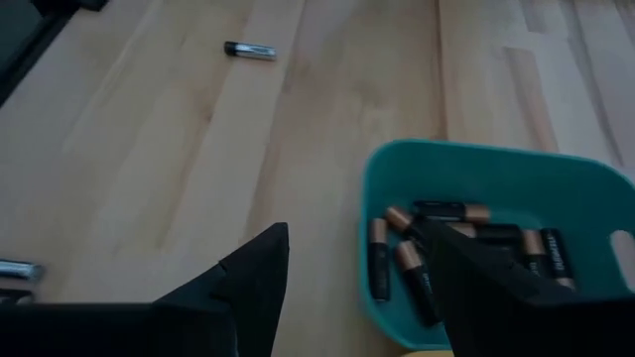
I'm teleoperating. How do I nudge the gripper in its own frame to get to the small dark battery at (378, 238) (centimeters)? right: 2.4, down: 4.7, forward: 7.6
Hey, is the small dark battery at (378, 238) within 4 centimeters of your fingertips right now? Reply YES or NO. NO
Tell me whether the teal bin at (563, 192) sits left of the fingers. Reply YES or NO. NO
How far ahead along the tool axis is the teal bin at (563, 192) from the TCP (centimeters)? 8.7
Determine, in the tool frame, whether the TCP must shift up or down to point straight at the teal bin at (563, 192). down
